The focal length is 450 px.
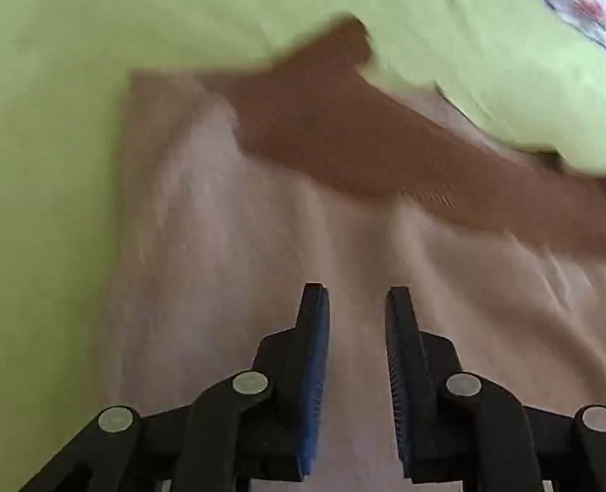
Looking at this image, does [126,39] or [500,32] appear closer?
[126,39]

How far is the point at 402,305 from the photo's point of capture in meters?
0.107

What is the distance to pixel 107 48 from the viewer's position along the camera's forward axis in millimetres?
230

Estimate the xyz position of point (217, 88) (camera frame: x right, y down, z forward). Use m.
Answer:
(-0.050, -0.087, 0.238)

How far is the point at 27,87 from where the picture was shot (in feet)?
0.639

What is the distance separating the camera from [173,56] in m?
0.252

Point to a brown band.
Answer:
[365, 139]

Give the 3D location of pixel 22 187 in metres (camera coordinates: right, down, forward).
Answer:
(-0.128, -0.021, 0.173)

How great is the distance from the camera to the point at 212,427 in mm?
71

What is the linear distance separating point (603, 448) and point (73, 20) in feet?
1.021

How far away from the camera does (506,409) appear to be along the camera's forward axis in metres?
0.070

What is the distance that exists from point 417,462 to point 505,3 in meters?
0.510

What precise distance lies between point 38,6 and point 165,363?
23.3 cm

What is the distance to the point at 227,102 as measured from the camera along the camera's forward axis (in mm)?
233

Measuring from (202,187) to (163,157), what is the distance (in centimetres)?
2.4

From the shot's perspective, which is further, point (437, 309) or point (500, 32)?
point (500, 32)

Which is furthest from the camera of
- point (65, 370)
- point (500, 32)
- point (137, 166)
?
point (500, 32)

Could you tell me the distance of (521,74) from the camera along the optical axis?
42.6 centimetres
